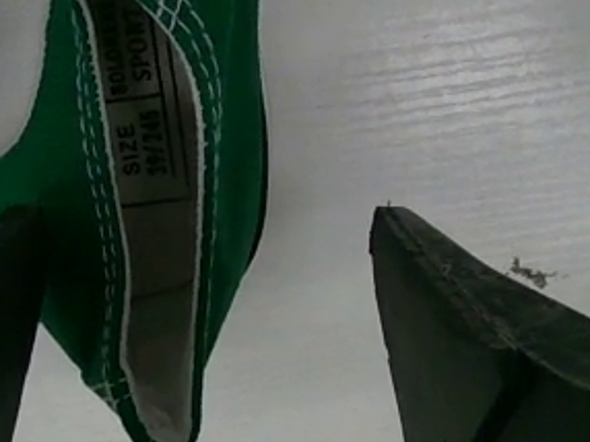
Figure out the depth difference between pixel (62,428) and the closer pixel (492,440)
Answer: 0.136 metres
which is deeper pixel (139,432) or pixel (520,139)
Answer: pixel (520,139)
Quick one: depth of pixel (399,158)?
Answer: 0.203 metres
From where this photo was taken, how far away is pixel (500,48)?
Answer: 0.195 metres
